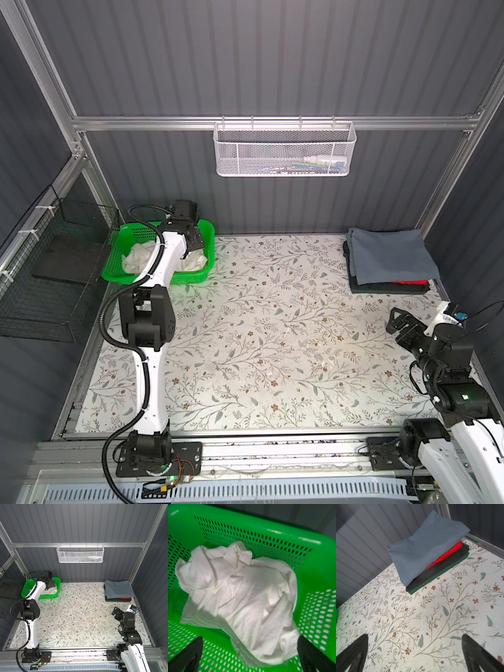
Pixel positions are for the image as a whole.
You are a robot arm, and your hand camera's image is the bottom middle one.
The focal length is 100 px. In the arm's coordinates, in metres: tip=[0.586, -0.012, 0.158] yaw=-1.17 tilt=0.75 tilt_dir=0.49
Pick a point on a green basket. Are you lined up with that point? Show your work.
Green basket: pixel (334, 561)
Going straight down, the gripper lands at: (252, 631)
Error right in the picture ≈ 0.130 m
Error up in the picture ≈ 0.099 m
Picture right, in the arm's axes = (cos(yaw), sin(yaw)) = (cos(-1.17), sin(-1.17)) = (0.390, -0.921)
Picture up, in the arm's axes = (-sin(yaw), cos(yaw)) = (0.921, 0.390)
Move = error right × picture right + error up × picture up = 0.130 × (0.390, -0.921) + 0.099 × (0.921, 0.390) = (0.142, -0.081) m
Goal = tip + move = (0.586, -0.012) + (0.142, -0.081) = (0.728, -0.093) m
Length of the move = √(0.142² + (-0.081)²) = 0.163 m
Lined up (within 0.02 m)? 0.163 ≥ 0.02, so no
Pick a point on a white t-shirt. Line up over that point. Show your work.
White t-shirt: pixel (246, 597)
Going straight down, the gripper lands at: (252, 631)
Error right in the picture ≈ -0.011 m
Error up in the picture ≈ 0.056 m
Picture right, in the arm's axes = (cos(yaw), sin(yaw)) = (cos(-1.17), sin(-1.17)) = (0.390, -0.921)
Picture up, in the arm's axes = (-sin(yaw), cos(yaw)) = (0.921, 0.390)
Move = error right × picture right + error up × picture up = -0.011 × (0.390, -0.921) + 0.056 × (0.921, 0.390) = (0.047, 0.032) m
Goal = tip + move = (0.586, -0.012) + (0.047, 0.032) = (0.633, 0.020) m
Length of the move = √(0.047² + 0.032²) = 0.057 m
Lined up before moving (within 0.02 m)? 0.057 ≥ 0.02, so no
